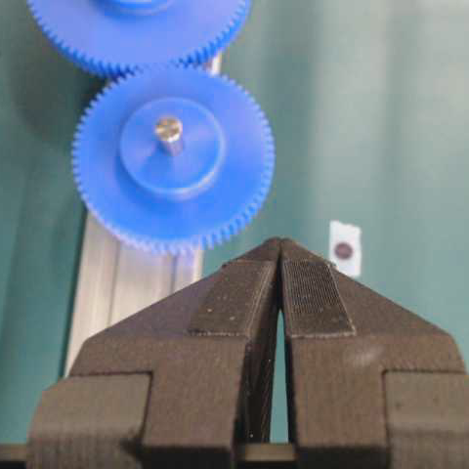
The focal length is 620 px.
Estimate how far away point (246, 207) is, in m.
0.29
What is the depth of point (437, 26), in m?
0.40
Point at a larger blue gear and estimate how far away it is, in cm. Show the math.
Pixel: (185, 202)
Edges: (74, 155), (274, 165)
Span in pixels = √((274 − 74)² + (165 − 155)²) = 200 px
Actual span ≈ 9.4 cm
Distance from the camera = focal length × actual span ÷ span in pixels = 620 × 9.4 ÷ 200 = 29.1 cm
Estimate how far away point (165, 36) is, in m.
0.31
